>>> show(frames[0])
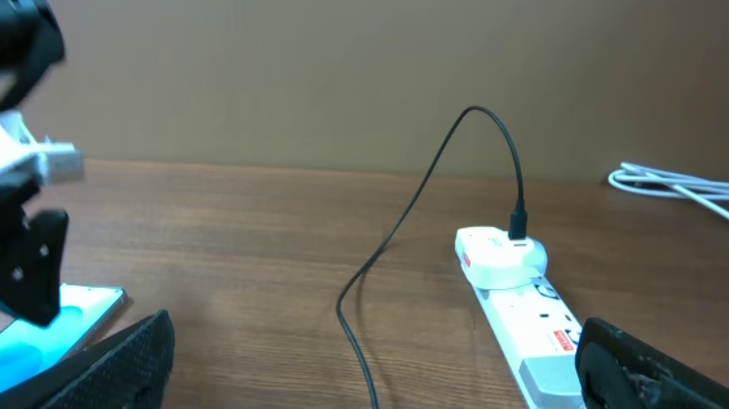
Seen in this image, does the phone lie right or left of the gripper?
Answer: left
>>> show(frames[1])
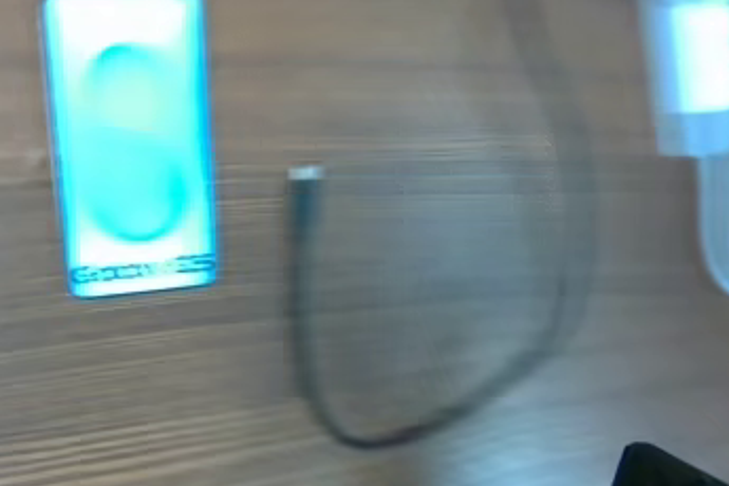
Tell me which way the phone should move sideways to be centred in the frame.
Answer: right
